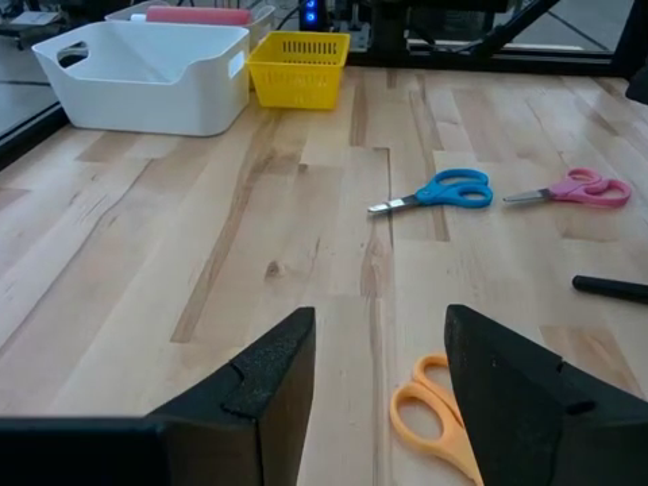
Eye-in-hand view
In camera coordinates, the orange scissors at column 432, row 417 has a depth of 21.9 cm.
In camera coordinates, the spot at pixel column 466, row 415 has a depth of 9.1 cm.
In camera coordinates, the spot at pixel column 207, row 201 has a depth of 37.9 cm.
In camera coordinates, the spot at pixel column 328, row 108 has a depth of 53.4 cm.
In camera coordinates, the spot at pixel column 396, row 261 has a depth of 31.5 cm.
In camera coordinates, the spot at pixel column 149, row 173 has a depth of 41.7 cm.
